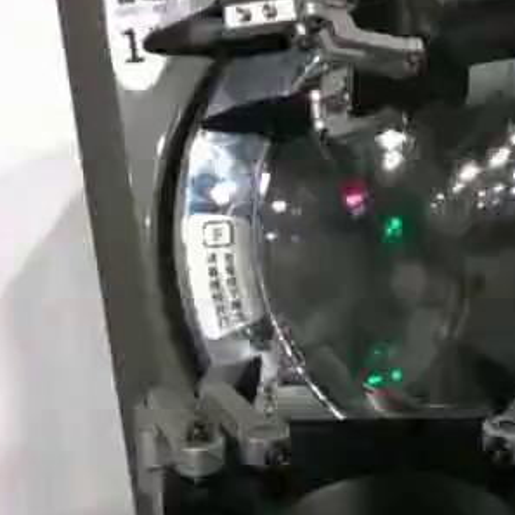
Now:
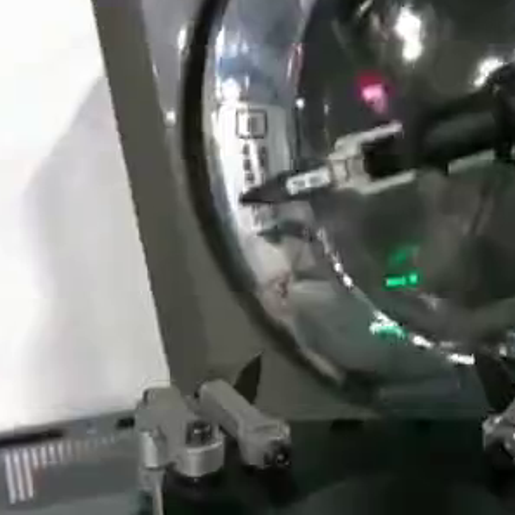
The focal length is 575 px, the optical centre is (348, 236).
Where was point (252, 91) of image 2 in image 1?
[220, 203]
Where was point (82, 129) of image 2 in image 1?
[57, 243]
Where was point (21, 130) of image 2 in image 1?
[1, 240]
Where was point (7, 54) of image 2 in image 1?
out of view
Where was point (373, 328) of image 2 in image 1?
hidden
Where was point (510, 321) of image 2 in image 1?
hidden
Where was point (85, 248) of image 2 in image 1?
[57, 358]
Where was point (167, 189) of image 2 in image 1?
[138, 294]
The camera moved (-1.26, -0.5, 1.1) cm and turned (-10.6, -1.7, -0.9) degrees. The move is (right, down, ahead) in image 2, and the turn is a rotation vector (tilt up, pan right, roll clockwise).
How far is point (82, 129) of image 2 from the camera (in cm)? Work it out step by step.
Match in image 1: (57, 243)
Lens distortion: small
With the camera's turn undone = (57, 243) rotated by (10.6, 1.7, 0.9) degrees = (75, 132)
Disparity in x = 75 - 82 = -7 px, too small to triangulate
Depth by eye ~ 125.3 cm
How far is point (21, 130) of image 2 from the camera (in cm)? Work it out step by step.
Match in image 1: (1, 240)
Lens distortion: small
With the camera's turn undone = (1, 240) rotated by (10.6, 1.7, 0.9) degrees = (19, 128)
Disparity in x = 19 - 21 = -2 px, too small to triangulate
Depth by eye ~ 123.0 cm
